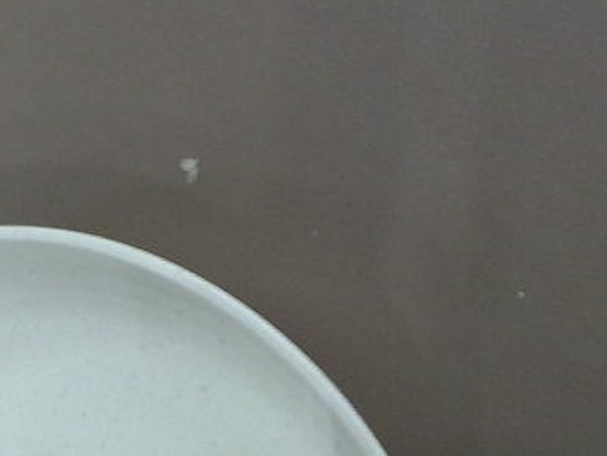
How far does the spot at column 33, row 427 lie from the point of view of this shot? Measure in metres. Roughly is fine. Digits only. 0.21
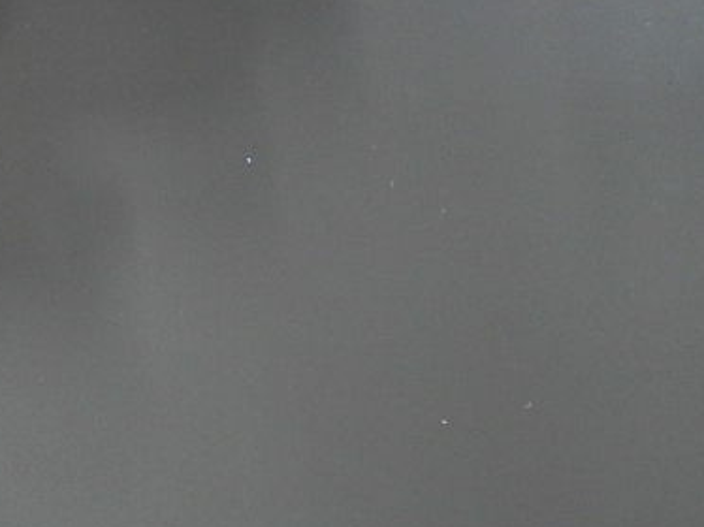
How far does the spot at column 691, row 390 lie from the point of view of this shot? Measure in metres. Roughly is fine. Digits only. 0.36
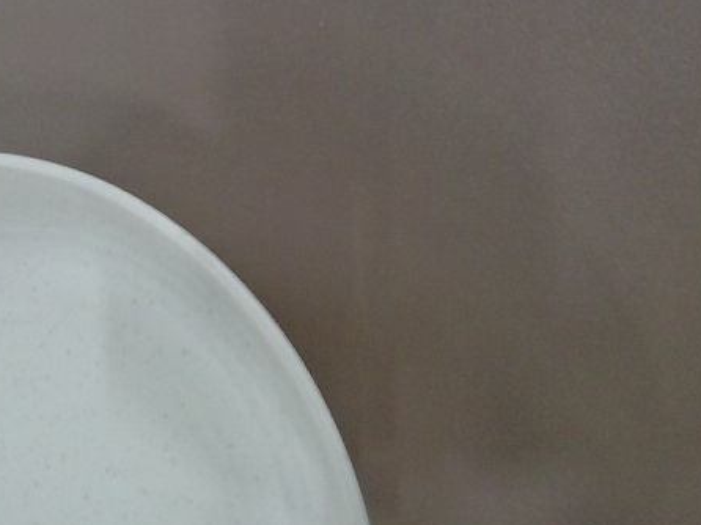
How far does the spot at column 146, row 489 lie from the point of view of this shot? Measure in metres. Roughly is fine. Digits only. 0.19
